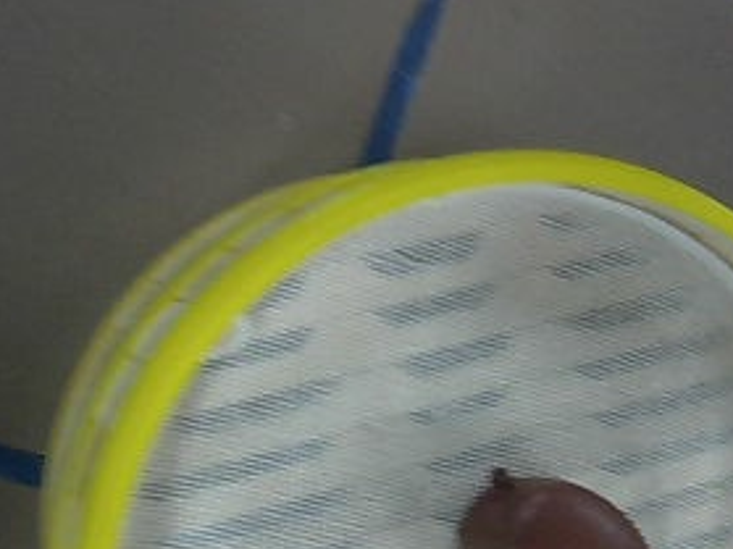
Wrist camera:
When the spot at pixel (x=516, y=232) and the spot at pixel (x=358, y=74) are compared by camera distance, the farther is the spot at pixel (x=358, y=74).
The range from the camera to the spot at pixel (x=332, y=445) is 30.5 cm.
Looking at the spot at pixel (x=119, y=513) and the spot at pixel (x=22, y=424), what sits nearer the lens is the spot at pixel (x=119, y=513).
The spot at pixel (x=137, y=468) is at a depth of 25.9 cm.
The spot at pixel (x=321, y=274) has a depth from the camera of 29.9 cm.
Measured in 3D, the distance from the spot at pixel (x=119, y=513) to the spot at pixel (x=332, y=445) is 6.5 cm.
